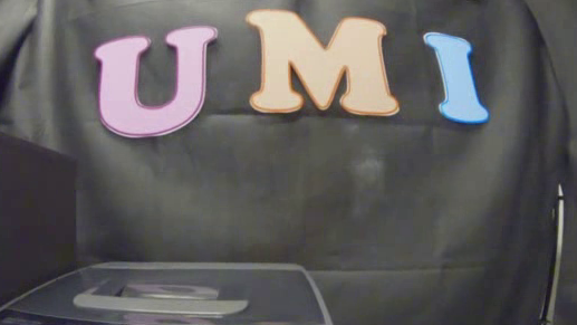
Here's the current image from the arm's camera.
### In this picture, how far from the camera is the point at [383, 198]?
76.8 cm or so.

### Is the point at [172, 324] nearer the camera than the point at [325, 283], or is it the reverse?
The point at [172, 324] sits closer.

### How far is the point at [218, 127] away from the point at [325, 283]?
Looks like 43.6 cm.

